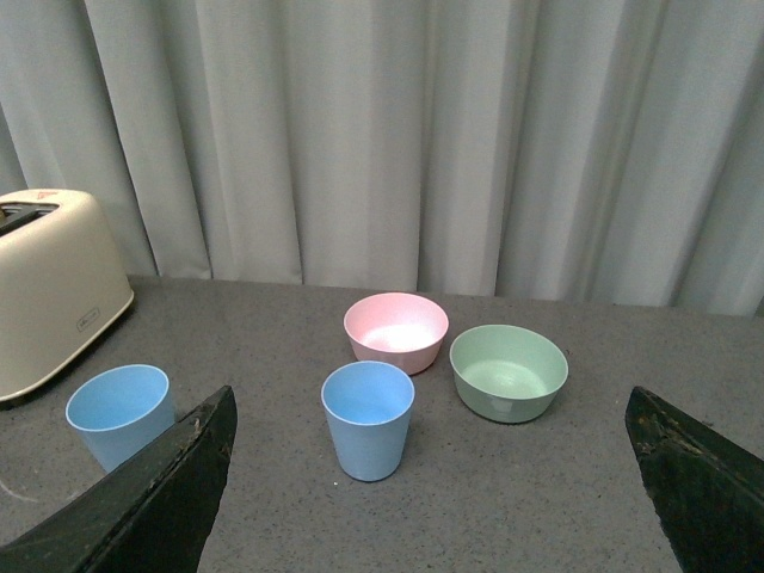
Straight-line distance, gripper fingertips to the cup at (367, 396)?
34.4 centimeters

